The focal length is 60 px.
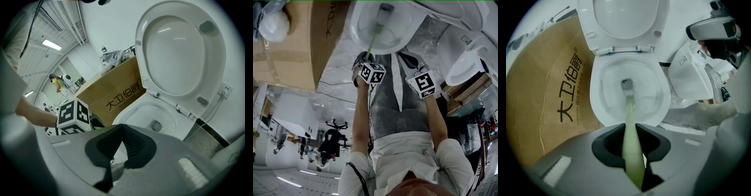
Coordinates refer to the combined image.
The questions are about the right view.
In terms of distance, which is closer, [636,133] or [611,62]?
[636,133]

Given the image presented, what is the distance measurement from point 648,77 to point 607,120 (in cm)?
31.5

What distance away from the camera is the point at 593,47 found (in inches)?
7.73

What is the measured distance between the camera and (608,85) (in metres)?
0.318

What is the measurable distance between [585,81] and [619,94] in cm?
23.3

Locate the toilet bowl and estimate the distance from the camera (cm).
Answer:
(658,100), 25.6 cm

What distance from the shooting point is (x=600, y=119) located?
0.604 feet

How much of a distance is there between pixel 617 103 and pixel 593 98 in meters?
0.136

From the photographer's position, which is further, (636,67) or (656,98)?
(636,67)

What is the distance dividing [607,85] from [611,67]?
107 mm

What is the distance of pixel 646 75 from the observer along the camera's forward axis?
1.115ft

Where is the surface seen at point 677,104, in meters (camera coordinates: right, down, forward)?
(0.624, 0.089, 0.625)

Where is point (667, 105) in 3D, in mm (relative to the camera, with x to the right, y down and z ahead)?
(157, 33, 216)

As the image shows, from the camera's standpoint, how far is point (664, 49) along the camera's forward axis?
1.609 ft

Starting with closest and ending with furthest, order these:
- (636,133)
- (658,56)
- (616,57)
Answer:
(636,133) → (616,57) → (658,56)

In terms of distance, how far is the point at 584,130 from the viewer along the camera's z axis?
232mm

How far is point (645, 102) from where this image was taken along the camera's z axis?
0.314 m

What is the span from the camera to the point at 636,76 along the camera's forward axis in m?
0.395
